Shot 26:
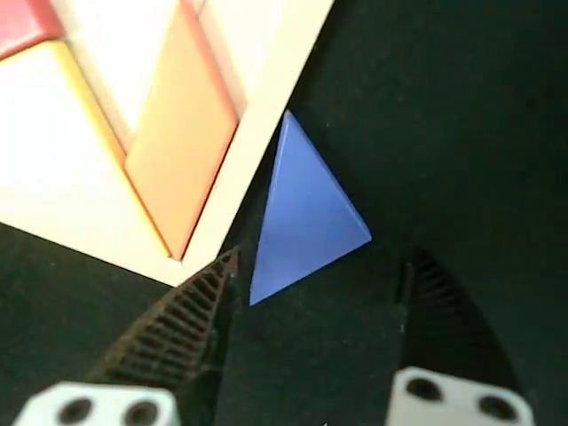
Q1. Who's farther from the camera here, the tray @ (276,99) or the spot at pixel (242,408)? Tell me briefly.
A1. Probably the spot at pixel (242,408).

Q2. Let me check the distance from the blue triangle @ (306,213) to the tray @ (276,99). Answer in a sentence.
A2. It's about 3.6 cm.

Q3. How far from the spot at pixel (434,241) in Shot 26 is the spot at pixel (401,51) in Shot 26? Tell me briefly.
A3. Roughly 6.2 cm in a straight line.

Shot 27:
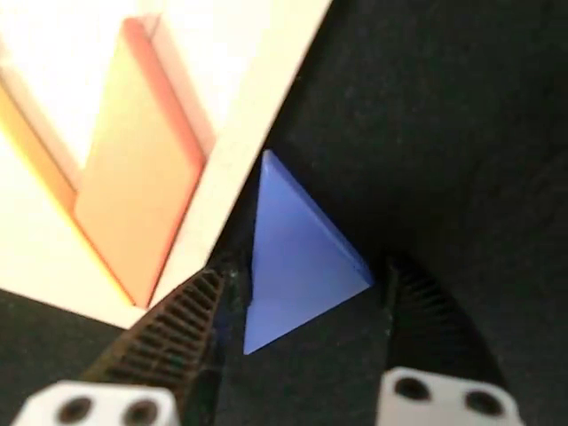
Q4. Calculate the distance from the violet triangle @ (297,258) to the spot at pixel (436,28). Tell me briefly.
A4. Looks like 6.6 cm.

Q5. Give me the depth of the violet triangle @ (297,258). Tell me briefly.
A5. 11.4 cm, roughly.

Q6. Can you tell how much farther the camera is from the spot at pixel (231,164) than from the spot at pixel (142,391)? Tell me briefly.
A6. Looks like 2.1 cm.

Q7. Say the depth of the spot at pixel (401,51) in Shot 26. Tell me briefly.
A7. 11.2 cm, roughly.

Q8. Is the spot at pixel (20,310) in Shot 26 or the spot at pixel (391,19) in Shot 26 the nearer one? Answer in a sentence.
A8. That's the spot at pixel (391,19) in Shot 26.

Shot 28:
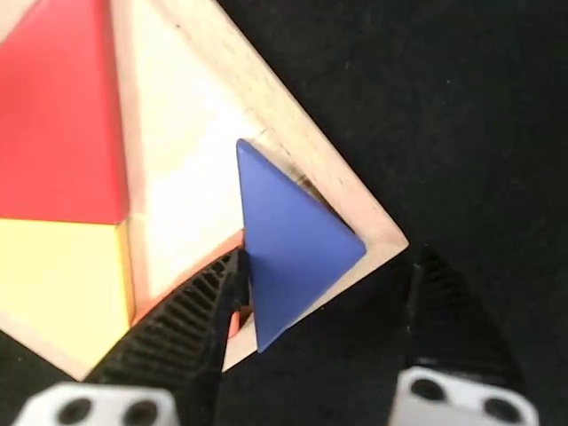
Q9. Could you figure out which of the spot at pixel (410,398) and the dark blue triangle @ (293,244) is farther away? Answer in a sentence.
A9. I think the dark blue triangle @ (293,244).

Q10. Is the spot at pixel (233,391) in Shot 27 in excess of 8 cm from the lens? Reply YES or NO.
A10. YES

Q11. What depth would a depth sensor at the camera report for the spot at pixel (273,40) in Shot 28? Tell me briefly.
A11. 10.7 cm from the camera.

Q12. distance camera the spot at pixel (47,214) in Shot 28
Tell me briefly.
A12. Around 11.9 cm.

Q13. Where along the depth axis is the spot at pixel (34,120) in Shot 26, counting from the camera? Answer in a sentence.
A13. I'd say 11.8 cm.

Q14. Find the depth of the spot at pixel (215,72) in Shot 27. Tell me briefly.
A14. Estimated at 8.8 cm.

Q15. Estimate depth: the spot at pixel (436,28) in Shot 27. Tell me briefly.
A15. Somewhere near 8.4 cm.

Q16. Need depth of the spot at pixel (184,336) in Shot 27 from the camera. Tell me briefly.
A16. 9.2 cm, roughly.

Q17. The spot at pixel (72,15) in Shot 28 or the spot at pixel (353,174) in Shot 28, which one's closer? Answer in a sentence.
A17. That would be the spot at pixel (72,15) in Shot 28.

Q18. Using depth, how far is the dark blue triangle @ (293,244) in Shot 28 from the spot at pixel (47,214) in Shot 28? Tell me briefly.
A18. Just about 7.3 cm.

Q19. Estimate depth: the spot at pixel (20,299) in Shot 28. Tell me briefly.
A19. Approximately 13.4 cm.

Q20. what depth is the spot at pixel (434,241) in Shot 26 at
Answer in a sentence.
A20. I'd say 13.5 cm.

